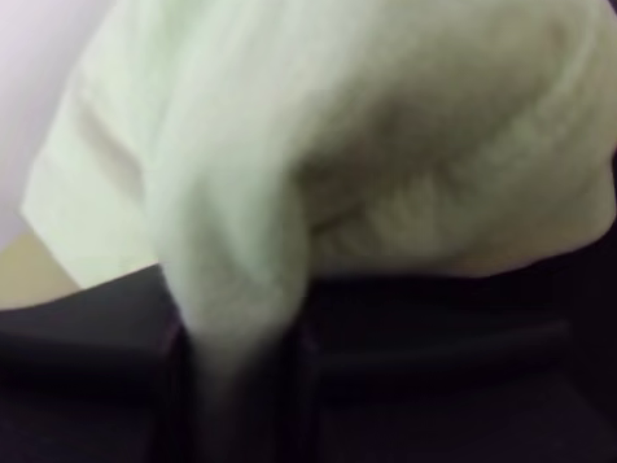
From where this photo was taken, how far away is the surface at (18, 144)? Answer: 62 cm.
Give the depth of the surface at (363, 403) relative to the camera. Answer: 5 cm.
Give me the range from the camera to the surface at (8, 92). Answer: 51 cm.
